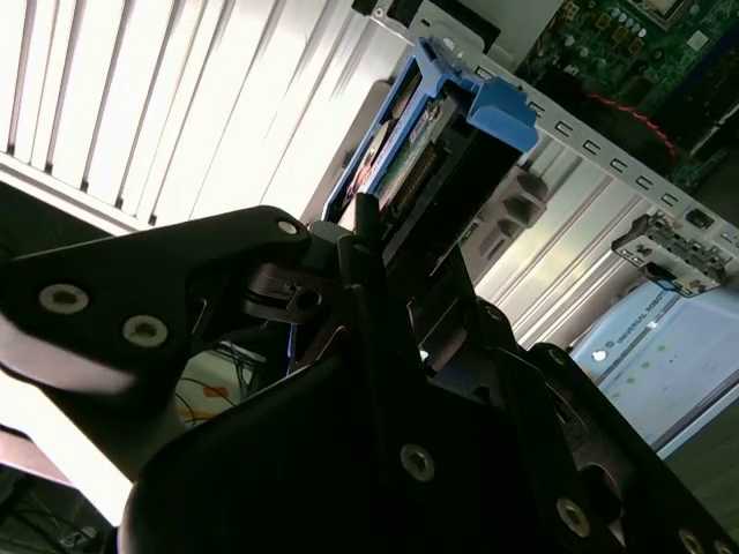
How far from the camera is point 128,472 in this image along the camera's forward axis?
6.3cm

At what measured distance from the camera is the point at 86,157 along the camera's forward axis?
487 millimetres

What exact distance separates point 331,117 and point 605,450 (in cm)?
40.9

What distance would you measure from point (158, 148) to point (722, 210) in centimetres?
54.6

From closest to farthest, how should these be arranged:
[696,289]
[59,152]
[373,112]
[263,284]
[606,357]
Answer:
[263,284]
[696,289]
[373,112]
[59,152]
[606,357]

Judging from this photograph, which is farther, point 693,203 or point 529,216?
point 529,216

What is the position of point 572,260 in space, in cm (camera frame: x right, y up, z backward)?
(22.8, 1.6, -51.1)

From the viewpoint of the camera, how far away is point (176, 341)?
2.79 inches

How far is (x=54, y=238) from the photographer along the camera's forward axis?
148.2 centimetres

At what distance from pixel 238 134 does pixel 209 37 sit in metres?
0.09

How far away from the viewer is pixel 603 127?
28.7 cm

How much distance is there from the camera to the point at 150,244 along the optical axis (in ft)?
0.28

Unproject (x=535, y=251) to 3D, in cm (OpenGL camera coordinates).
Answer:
(18.5, 2.6, -50.7)

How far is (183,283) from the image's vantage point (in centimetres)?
8.2

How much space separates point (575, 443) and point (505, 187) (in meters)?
0.39

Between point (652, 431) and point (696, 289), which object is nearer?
point (696, 289)

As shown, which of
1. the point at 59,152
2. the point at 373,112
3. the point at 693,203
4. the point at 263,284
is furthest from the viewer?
the point at 59,152

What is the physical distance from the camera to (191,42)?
16.59 inches

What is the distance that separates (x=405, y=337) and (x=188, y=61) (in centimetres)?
43.9

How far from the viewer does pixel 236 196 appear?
0.50 metres

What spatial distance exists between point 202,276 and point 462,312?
69mm

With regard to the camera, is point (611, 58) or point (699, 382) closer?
point (611, 58)

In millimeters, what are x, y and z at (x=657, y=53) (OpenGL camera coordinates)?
(246, 188, -384)
